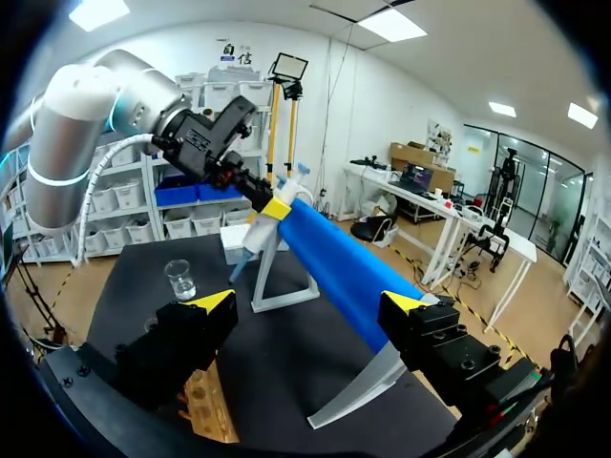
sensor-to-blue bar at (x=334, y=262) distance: 21 centimeters.
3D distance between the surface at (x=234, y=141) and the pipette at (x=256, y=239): 159 centimeters.
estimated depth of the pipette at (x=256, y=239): 29 centimeters.
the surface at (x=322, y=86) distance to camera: 215 centimeters.
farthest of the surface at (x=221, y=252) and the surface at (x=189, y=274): The surface at (x=221, y=252).
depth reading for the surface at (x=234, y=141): 158 centimeters.
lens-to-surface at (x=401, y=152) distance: 275 centimeters.
